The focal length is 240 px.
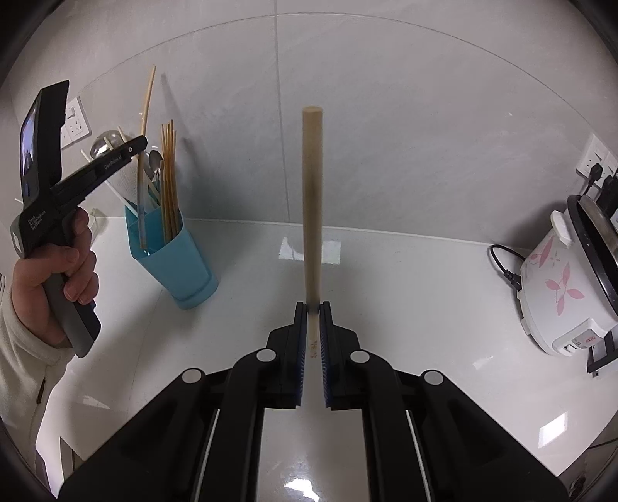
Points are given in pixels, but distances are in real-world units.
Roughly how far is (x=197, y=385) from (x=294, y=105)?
0.30 metres

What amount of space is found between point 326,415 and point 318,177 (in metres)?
0.28

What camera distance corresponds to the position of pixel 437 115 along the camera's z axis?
235 millimetres

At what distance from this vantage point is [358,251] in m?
0.40

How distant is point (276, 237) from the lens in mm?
412

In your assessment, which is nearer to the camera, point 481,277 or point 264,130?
point 264,130

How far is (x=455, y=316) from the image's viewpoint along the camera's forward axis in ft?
1.05

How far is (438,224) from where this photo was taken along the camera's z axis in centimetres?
38.8

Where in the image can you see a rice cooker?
[564,294]

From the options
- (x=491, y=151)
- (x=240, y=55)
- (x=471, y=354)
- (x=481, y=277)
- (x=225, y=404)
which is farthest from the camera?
(x=481, y=277)

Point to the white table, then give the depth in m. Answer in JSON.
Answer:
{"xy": [406, 301], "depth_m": 0.338}

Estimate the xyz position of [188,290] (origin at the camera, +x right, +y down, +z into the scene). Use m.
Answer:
(-0.181, 0.056, 0.304)

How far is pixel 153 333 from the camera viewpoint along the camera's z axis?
0.969ft

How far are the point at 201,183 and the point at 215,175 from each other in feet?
0.12

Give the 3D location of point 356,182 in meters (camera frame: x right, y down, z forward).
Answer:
(0.063, -0.103, 0.342)

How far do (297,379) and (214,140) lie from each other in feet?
1.10

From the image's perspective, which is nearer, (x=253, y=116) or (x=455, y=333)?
(x=253, y=116)

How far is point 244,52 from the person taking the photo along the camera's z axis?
196 millimetres

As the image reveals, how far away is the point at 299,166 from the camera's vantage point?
330 mm
